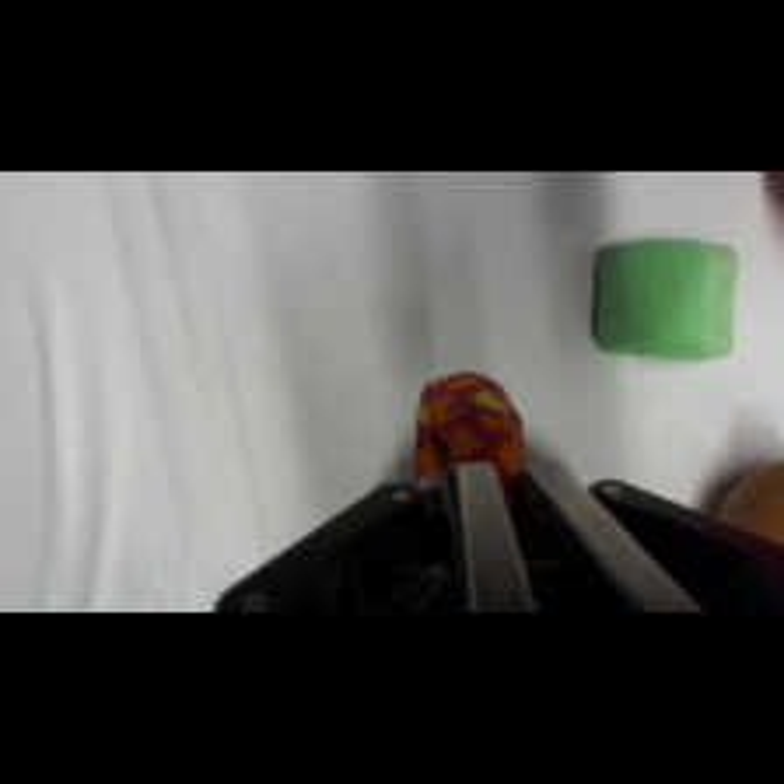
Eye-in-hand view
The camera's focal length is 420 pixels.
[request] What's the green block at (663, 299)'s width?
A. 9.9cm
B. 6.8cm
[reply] A.
